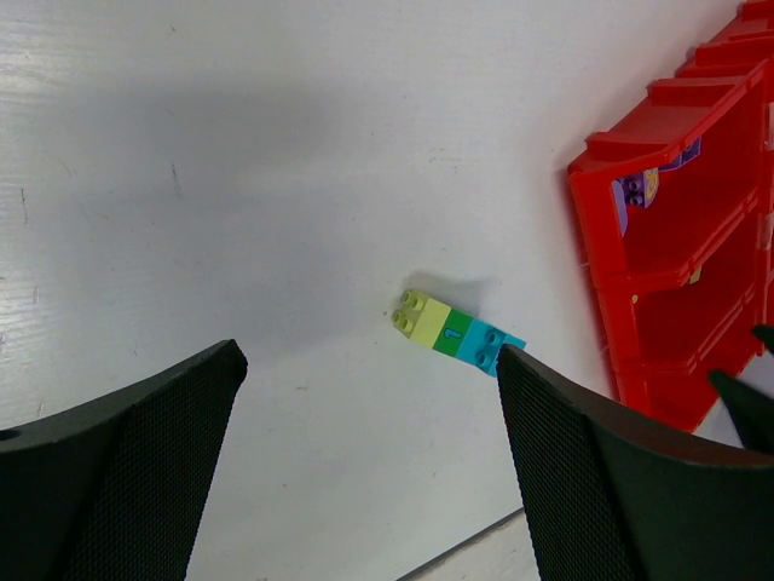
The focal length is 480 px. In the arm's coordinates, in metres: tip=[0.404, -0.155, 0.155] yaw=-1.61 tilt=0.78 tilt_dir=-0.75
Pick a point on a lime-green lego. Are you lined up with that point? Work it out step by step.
Lime-green lego: at (420, 317)
Where the gripper would land if lowered vertically: (235, 254)
Offset right in the image ≈ 0.110 m
Offset up in the image ≈ -0.050 m
Image right, in the arm's axes = (cos(yaw), sin(yaw)) = (cos(-1.61), sin(-1.61)) = (-0.039, -0.999)
Image up, in the arm's axes = (-sin(yaw), cos(yaw)) = (0.999, -0.039)
Move = offset right * image right + offset up * image up = 0.110 * (-0.039, -0.999) + (-0.050) * (0.999, -0.039) = (-0.054, -0.108) m
Goal = tip + move = (0.404, -0.155) + (-0.054, -0.108) = (0.350, -0.263) m
Length of the move = sqrt((-0.054)^2 + (-0.108)^2) = 0.121 m
Lined up (within 0.02 m)? 0.121 >= 0.02, so no
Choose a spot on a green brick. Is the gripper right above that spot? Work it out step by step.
Green brick: at (455, 327)
Where the gripper would land if lowered vertically: (235, 254)
Offset right in the image ≈ 0.135 m
Offset up in the image ≈ -0.060 m
Image right, in the arm's axes = (cos(yaw), sin(yaw)) = (cos(-1.61), sin(-1.61)) = (-0.039, -0.999)
Image up, in the arm's axes = (-sin(yaw), cos(yaw)) = (0.999, -0.039)
Move = offset right * image right + offset up * image up = 0.135 * (-0.039, -0.999) + (-0.060) * (0.999, -0.039) = (-0.065, -0.133) m
Goal = tip + move = (0.404, -0.155) + (-0.065, -0.133) = (0.339, -0.288) m
Length of the move = sqrt((-0.065)^2 + (-0.133)^2) = 0.148 m
Lined up (within 0.02 m)? 0.148 >= 0.02, so no
